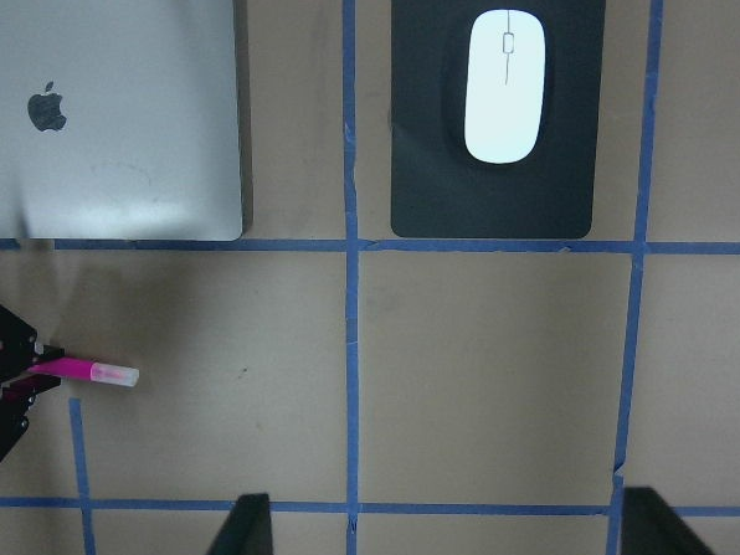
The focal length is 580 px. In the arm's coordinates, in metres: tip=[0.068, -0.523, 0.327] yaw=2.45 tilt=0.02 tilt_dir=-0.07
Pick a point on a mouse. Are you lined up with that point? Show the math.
Mouse: at (505, 71)
Spot straight below the gripper: (421, 315)
Gap right in the image: about 0.067 m
Gap up in the image: about 0.190 m
Image right, in the arm's axes = (cos(yaw), sin(yaw)) = (cos(2.45), sin(2.45)) = (-0.770, 0.638)
Image up, in the arm's axes = (-sin(yaw), cos(yaw)) = (-0.638, -0.770)
Move = gap right * image right + gap up * image up = 0.067 * (-0.770, 0.638) + 0.190 * (-0.638, -0.770) = (-0.173, -0.104) m
Target = tip + move = (0.068, -0.523) + (-0.173, -0.104) = (-0.105, -0.627) m
Length of the move = sqrt((-0.173)^2 + (-0.104)^2) = 0.202 m
Lined up (within 0.02 m)? 0.202 >= 0.02, so no
